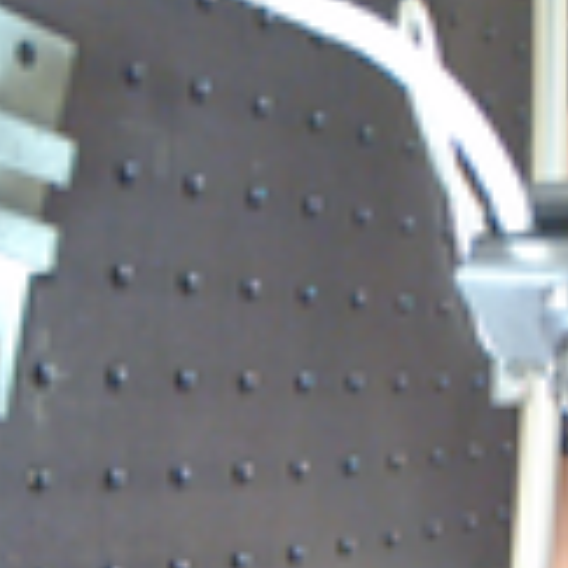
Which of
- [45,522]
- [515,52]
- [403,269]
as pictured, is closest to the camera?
[45,522]

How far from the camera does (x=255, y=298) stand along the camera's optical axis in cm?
26.5

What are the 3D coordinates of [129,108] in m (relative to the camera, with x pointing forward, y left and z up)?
(0.237, 0.050, 0.042)

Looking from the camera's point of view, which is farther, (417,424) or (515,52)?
(515,52)

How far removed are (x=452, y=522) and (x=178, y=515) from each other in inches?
5.45

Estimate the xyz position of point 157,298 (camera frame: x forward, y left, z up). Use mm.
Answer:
(244, 42, -3)

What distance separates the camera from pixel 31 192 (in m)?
0.214

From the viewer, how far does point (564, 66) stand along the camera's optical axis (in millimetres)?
369

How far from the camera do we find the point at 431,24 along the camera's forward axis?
31.2cm

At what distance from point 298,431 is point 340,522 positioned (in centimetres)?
3.6

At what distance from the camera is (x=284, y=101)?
27.2 centimetres

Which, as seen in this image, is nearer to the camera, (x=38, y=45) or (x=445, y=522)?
(x=38, y=45)

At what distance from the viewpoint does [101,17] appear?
0.231m

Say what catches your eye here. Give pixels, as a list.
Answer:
- cable (319, 10)

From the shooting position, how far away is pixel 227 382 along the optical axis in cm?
25.9

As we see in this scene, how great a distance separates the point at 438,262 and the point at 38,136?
0.183 meters

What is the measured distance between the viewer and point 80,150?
227mm

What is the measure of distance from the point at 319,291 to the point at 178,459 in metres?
0.073
